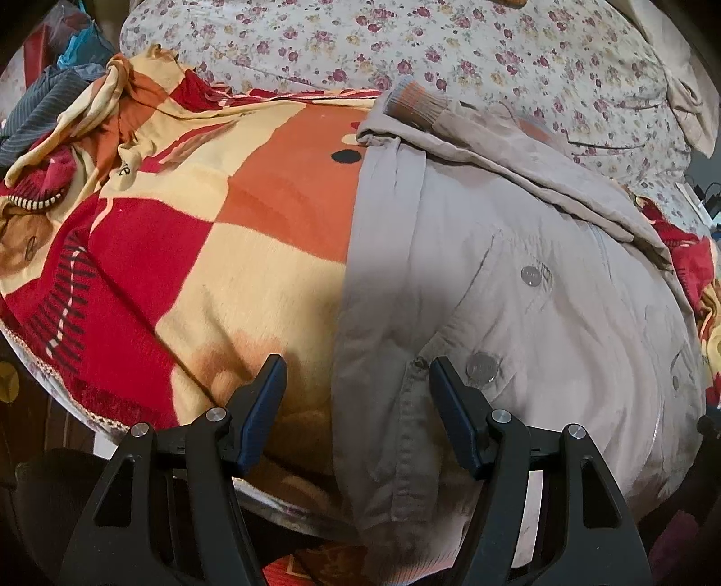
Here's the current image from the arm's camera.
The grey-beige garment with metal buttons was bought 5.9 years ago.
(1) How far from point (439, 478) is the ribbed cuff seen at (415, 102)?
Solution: 0.29 m
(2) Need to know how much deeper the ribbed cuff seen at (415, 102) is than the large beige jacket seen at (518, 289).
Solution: 0.07 m
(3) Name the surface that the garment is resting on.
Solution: It is lying on a soft, patterned blanket in red, orange and yellow.
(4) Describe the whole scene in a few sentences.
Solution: A grey-beige garment with round metal buttons is laid out on a blanket with red, orange and cream patches. Behind it is fabric with a small pink and red flower print, and more cloth is bunched up at the left. Two dark gripper fingers come in from the bottom of the view.
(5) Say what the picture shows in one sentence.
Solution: A robot gripper's black fingers reach over a grey-beige garment with metal buttons, lying on a colourful patterned blanket.
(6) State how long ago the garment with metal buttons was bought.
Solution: It was bought 5.9 years ago.
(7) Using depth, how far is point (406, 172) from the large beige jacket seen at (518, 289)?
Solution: 0.12 m
